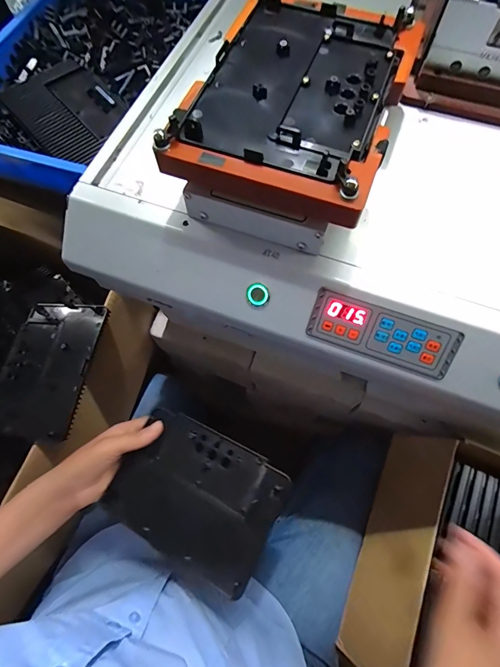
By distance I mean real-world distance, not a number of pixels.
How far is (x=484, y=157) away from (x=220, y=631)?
56.0 centimetres

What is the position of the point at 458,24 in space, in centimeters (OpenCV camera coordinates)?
(18.5, -27.3, 31.5)

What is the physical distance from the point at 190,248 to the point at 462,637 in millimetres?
377

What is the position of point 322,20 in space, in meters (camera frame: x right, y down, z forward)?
(0.064, -0.276, 0.314)

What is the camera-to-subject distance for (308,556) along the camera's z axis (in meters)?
0.515

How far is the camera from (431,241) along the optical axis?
0.314 metres

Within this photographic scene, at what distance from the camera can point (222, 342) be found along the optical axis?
0.653 meters

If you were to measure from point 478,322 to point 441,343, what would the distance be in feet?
0.103

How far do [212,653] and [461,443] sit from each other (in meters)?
0.387

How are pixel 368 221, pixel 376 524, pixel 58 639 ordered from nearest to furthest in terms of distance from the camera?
pixel 58 639 < pixel 368 221 < pixel 376 524

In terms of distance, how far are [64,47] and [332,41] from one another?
1.740 ft

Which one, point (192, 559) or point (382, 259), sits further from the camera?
point (192, 559)

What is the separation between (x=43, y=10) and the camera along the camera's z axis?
62.9cm

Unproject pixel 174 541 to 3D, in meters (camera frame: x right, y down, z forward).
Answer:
(-0.082, 0.226, 0.387)

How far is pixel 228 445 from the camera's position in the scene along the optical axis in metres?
0.417

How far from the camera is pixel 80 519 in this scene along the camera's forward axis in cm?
55.7

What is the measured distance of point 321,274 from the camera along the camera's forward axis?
11.57 inches

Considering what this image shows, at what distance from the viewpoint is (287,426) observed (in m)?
1.004

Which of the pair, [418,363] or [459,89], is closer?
[418,363]

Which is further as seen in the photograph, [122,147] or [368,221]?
[122,147]

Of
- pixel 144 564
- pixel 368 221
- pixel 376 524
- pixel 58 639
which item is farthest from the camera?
pixel 376 524

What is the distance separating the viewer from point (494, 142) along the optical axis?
13.77 inches

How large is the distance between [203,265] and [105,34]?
1.886 feet
